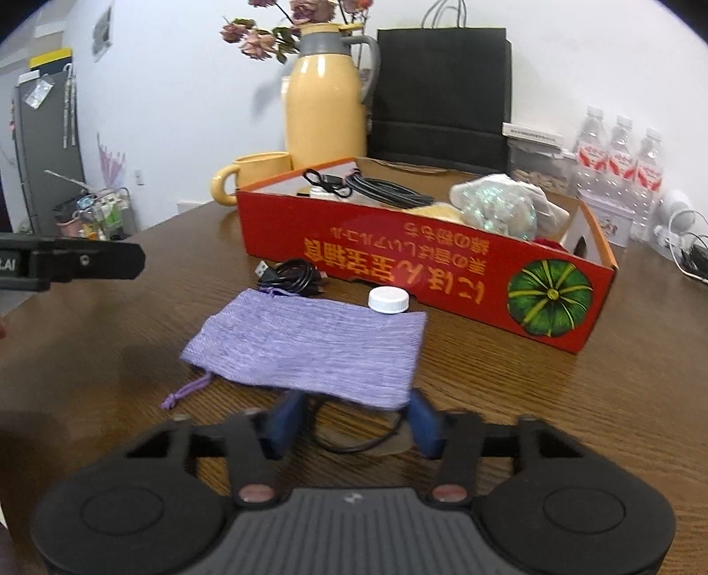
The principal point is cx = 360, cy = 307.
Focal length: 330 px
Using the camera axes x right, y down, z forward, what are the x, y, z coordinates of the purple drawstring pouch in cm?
(-2.8, 1.7, 20.2)

